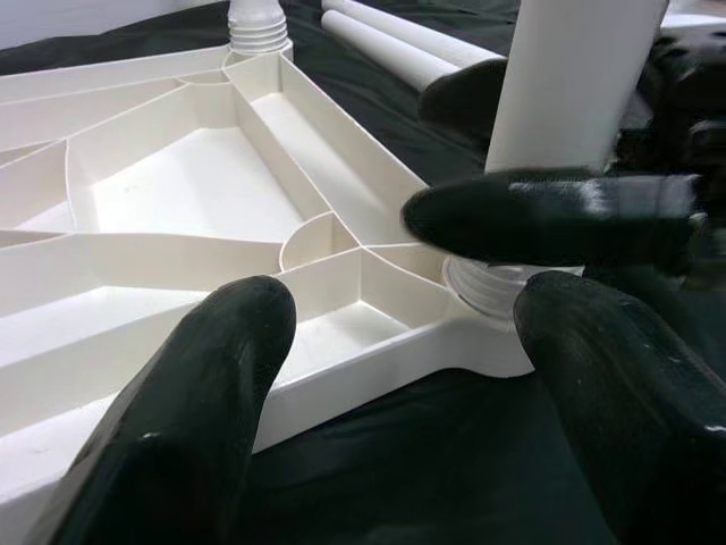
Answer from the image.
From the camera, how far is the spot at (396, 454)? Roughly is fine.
The spot at (396, 454) sits about 16 cm away.
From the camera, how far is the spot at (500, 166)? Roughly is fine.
The spot at (500, 166) sits about 13 cm away.
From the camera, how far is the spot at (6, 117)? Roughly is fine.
The spot at (6, 117) sits about 28 cm away.
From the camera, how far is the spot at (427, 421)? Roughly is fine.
The spot at (427, 421) sits about 17 cm away.
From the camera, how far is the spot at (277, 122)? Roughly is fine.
The spot at (277, 122) sits about 33 cm away.
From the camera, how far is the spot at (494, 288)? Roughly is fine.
The spot at (494, 288) sits about 16 cm away.
